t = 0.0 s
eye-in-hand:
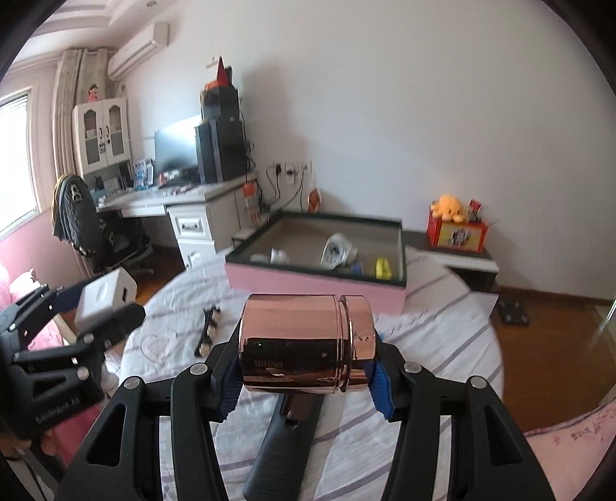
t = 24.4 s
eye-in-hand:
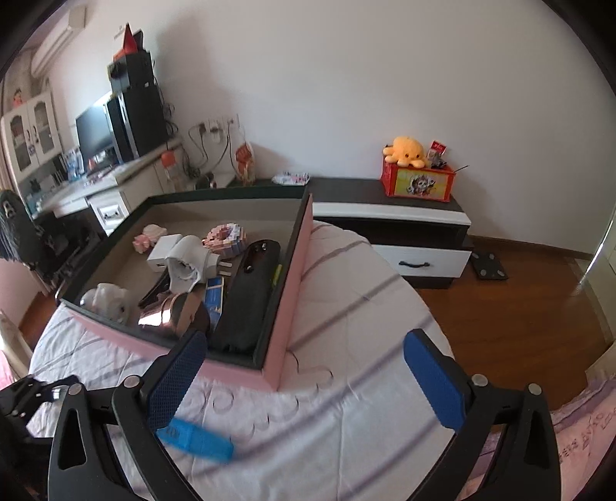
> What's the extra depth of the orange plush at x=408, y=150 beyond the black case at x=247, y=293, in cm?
64.8 centimetres.
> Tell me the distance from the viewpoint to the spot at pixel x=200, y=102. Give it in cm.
95.0 centimetres.
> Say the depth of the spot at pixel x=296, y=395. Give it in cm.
16.2 centimetres.
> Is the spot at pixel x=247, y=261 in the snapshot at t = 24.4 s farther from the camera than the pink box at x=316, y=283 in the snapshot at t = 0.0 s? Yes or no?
No.
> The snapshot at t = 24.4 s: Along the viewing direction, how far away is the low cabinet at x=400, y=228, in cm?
97.2 centimetres.
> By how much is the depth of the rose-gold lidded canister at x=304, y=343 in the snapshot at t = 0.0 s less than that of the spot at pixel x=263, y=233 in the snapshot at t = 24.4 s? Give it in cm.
23.1 centimetres.
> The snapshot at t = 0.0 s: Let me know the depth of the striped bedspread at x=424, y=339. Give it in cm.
26.3 centimetres.
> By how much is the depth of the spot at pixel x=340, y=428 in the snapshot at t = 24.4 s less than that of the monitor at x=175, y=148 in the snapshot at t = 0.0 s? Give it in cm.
124.0 centimetres.
